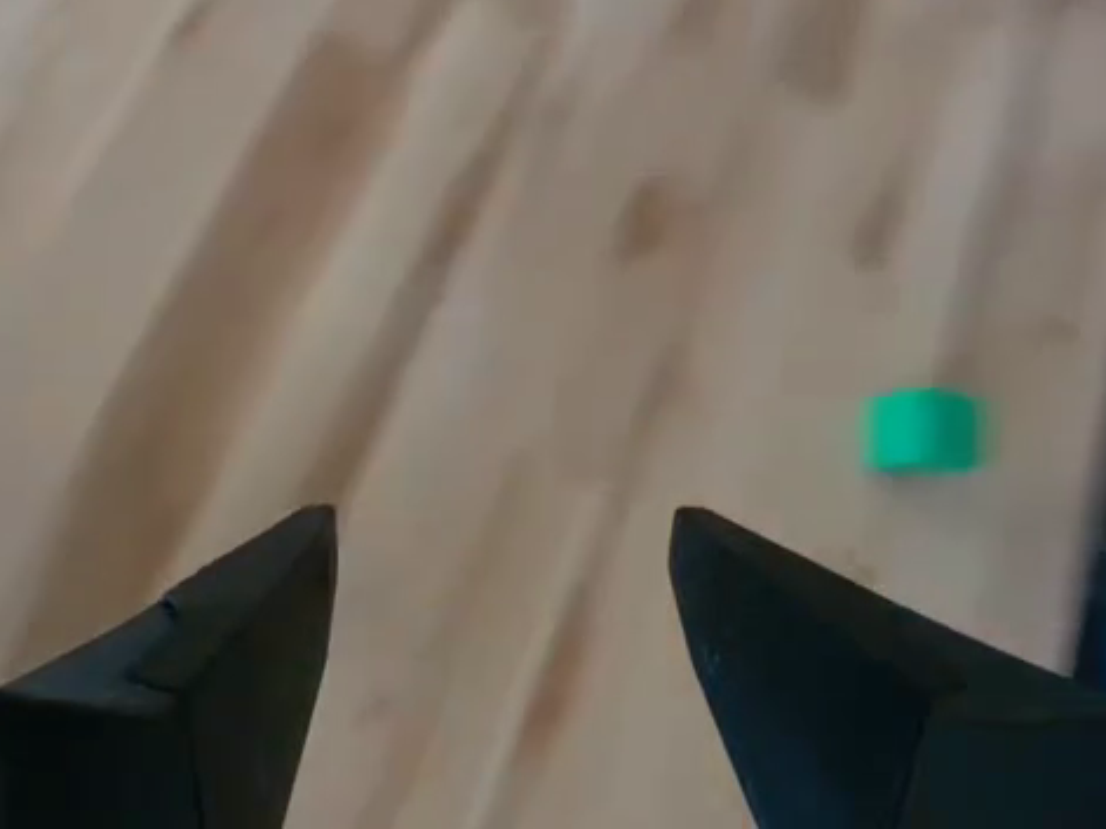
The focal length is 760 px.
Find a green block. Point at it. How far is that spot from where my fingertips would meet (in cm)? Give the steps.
Where the fingertips would meet: at (517, 546), depth ≈ 11.0 cm
Green block: at (924, 421), depth ≈ 30.3 cm
Ahead = object depth - fingertip depth = 30.3 - 11.0 = 19.3 cm
Right of the fingertips ≈ 18.1 cm
Down from the fingertips ≈ -1.6 cm
Straight-line distance = sqrt(ahead^2 + right^2 + down^2) = sqrt(19.3^2 + 18.1^2 + (-1.6)^2) = 26.5 cm
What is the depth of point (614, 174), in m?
0.31
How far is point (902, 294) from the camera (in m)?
0.34
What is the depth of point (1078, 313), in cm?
36.7
